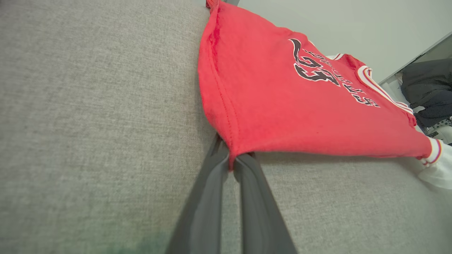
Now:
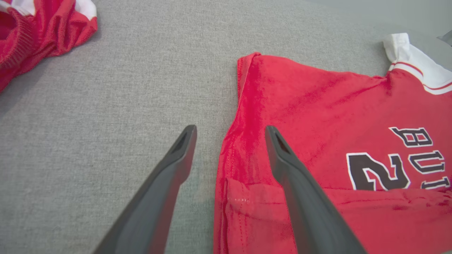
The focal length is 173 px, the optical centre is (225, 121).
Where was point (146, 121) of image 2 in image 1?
[32, 161]
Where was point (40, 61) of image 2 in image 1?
out of view
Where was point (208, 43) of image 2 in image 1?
[172, 51]
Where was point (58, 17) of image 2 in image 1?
out of view
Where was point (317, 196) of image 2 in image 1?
on the gripper
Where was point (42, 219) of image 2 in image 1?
out of view
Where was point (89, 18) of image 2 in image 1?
out of view
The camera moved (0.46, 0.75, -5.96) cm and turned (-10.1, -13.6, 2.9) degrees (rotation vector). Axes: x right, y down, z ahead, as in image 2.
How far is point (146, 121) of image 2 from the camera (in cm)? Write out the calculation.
Same point in image 1: (32, 161)
Lens distortion: too large to triangulate
Estimated depth ≈ 15.1 cm
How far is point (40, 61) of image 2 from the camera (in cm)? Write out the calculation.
Same point in image 1: out of view, so can't triangulate
Estimated depth ≈ 15.6 cm
